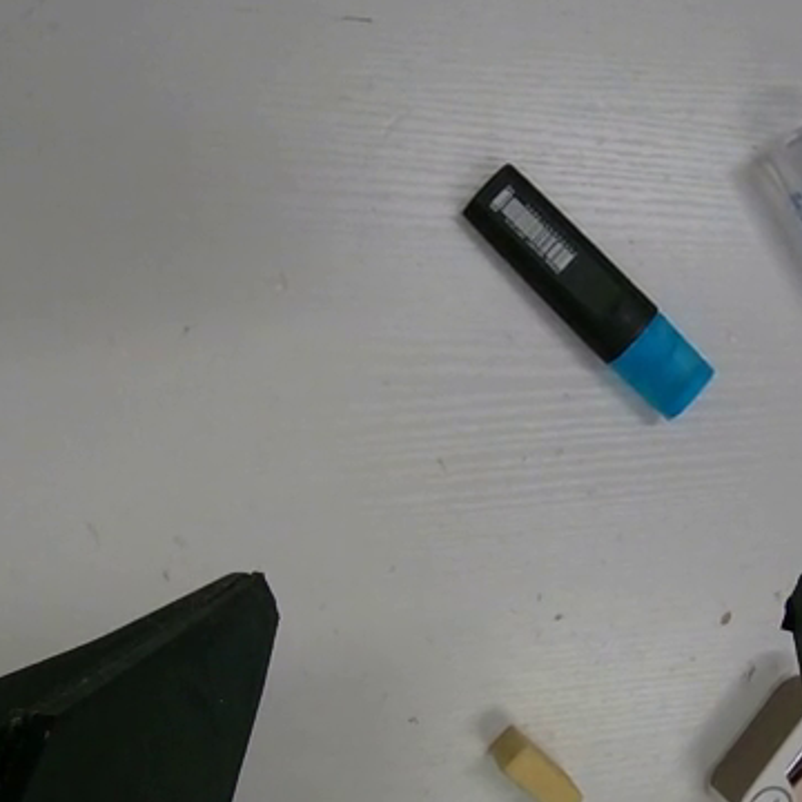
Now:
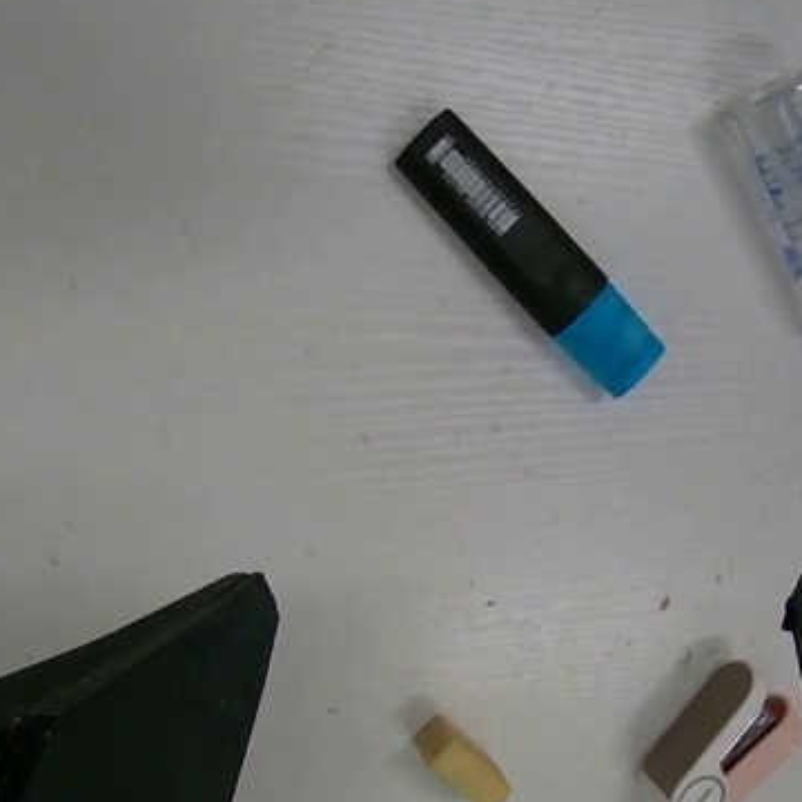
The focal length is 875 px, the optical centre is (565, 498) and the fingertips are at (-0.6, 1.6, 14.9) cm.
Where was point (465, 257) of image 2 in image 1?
[527, 295]
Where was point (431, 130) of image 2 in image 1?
[493, 183]
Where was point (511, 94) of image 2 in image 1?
[564, 149]
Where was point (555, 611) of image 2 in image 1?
[620, 625]
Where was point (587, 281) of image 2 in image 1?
[638, 312]
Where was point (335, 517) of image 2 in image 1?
[413, 536]
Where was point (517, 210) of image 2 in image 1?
[573, 249]
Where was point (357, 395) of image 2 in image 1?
[432, 422]
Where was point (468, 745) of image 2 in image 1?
[541, 754]
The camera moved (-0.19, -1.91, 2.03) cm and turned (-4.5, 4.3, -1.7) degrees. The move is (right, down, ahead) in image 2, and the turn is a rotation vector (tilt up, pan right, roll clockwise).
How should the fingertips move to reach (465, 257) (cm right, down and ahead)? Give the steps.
Match in image 1: (527, 295)
Lens distortion: small
With the camera's turn undone = (527, 295) rotated by (4.5, -4.3, 1.7) degrees = (467, 218)
Parallax in y = 218 − 257 = -39 px
Pixels from centre = 218 − 498 = -280 px
Depth = (focal length × move down − pixels from centre × move ahead) / parallax = (875 × (-1.91) − (-280) × 2.03) / (-39) = (-1671.25 − (-568.4)) / (-39) = -1102.85 / (-39) = 28.3 cm
Right of the camera = (x − centre x) × depth / focal length = (465 − 565) × 28.3 / 875 = -3.2 cm
Down from the camera = (y − centre y) × depth / focal length = (257 − 498) × 28.3 / 875 = -7.8 cm
From the fingertips = (right, down, depth) − fingertips = (-3.2, -7.8, 28.3) − (-0.6, 1.6, 14.9) = (-2.6, -9.4, 13.4) cm
Is that point where the fingertips would close? no
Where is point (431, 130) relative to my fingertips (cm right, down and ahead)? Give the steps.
Match in image 1: (493, 183)
Lens distortion: small
With the camera's turn undone = (493, 183) rotated by (4.5, -4.3, 1.7) degrees = (434, 97)
Parallax in y = 97 − 130 = -33 px
Pixels from centre = 97 − 498 = -401 px
Depth = (focal length × move down − pixels from centre × move ahead) / parallax = (875 × (-1.91) − (-401) × 2.03) / (-33) = (-1671.25 − (-814.03)) / (-33) = -857.22 / (-33) = 26.0 cm
Right of the camera = (x − centre x) × depth / focal length = (431 − 565) × 26.0 / 875 = -4.0 cm
Down from the camera = (y − centre y) × depth / focal length = (130 − 498) × 26.0 / 875 = -10.9 cm
From the fingertips = (right, down, depth) − fingertips = (-4.0, -10.9, 26.0) − (-0.6, 1.6, 14.9) = (-3.4, -12.5, 11.1) cm
Is that point where the fingertips would close? no
